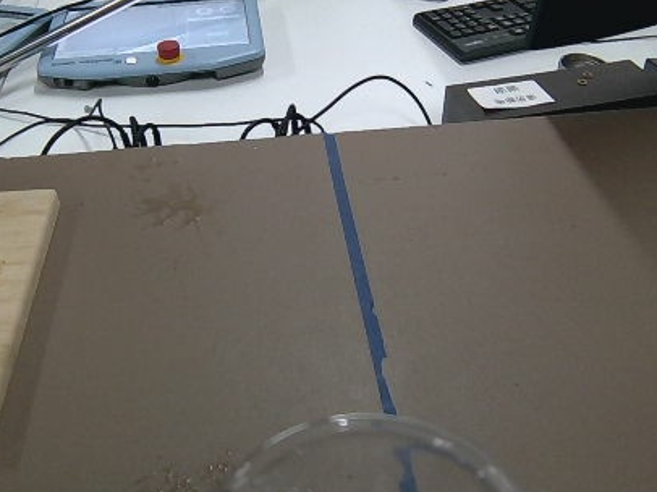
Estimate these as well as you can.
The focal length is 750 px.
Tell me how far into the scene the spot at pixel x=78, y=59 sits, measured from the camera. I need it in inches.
37.5
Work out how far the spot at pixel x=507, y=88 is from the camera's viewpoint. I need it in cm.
81.5
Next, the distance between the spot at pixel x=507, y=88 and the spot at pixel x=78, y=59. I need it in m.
0.543
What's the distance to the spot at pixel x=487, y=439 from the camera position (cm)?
44.5
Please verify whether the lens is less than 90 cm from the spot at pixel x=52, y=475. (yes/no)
yes
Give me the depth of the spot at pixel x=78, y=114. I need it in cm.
90.2
